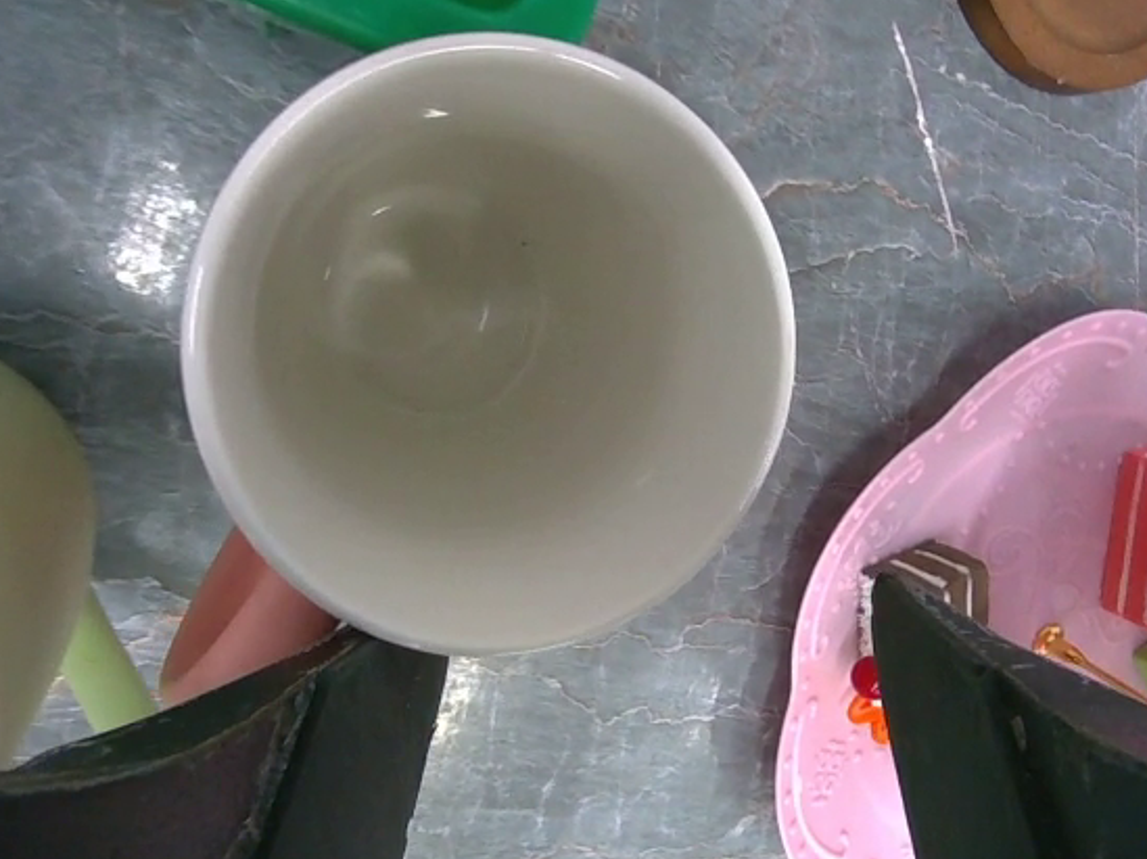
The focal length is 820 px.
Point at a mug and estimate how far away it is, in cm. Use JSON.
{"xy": [492, 322], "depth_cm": 17.7}
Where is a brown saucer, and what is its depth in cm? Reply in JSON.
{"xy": [1058, 38], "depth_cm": 23.5}
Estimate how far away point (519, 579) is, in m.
0.123
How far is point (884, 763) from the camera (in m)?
0.302
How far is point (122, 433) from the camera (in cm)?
18.1
